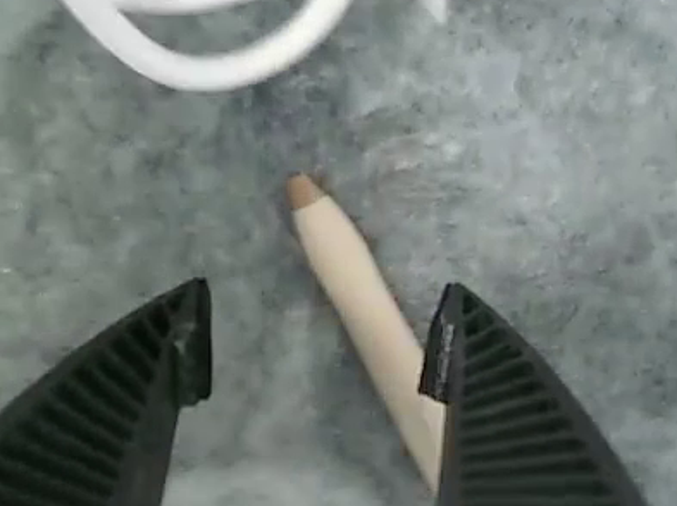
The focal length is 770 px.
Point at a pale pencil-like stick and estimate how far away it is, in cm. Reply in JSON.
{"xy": [354, 279], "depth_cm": 14.7}
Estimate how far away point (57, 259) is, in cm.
15.3
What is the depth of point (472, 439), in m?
0.094
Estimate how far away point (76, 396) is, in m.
0.101
